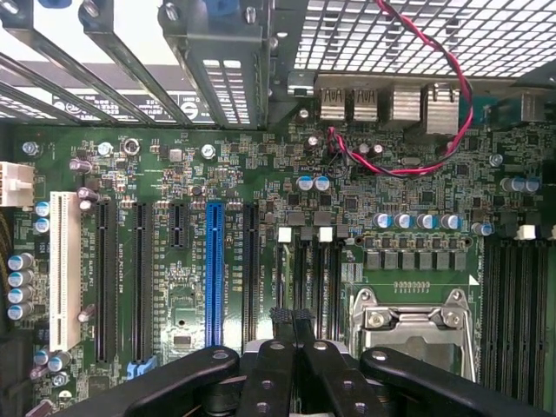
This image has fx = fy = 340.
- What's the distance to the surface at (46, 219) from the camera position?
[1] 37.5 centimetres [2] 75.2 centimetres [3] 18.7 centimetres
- 3
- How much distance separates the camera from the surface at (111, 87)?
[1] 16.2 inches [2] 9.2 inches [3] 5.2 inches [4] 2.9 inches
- 3
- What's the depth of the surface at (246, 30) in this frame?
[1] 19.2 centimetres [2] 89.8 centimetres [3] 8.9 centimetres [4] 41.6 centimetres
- 3
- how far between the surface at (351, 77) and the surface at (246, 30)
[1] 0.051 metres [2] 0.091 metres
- 2
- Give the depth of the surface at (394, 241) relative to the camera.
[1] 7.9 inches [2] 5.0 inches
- 1
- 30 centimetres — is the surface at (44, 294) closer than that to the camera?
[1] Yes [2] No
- 1
